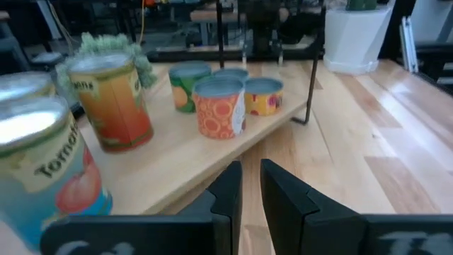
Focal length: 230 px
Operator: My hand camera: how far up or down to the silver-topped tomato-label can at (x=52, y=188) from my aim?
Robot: In tool coordinates, the vertical delta from the gripper's pointing axis to the silver-topped tomato-label can at (x=52, y=188) is 3.2cm down.
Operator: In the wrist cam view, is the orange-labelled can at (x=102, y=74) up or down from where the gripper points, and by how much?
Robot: Seen from the wrist camera, the orange-labelled can at (x=102, y=74) sits off the gripper axis vertically, at 3.1cm up.
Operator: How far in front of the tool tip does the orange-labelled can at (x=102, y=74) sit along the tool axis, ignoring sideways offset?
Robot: The gripper's remaining advance to be level with the orange-labelled can at (x=102, y=74) is 13.1cm.
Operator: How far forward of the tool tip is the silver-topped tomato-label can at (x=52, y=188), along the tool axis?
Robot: Projected onto the approach axis, the distance from the fingertips to the silver-topped tomato-label can at (x=52, y=188) comes to 3.0cm.
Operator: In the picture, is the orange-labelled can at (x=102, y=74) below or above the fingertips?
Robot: In the picture, the orange-labelled can at (x=102, y=74) is above the fingertips.
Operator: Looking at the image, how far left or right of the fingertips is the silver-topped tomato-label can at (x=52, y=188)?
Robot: The sideways correction needed to align the end effector with the silver-topped tomato-label can at (x=52, y=188) is 12.6cm to the left.
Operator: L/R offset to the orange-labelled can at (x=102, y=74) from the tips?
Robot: The left/right gap between the gripper fingers and the orange-labelled can at (x=102, y=74) measures 13.4cm to the left.
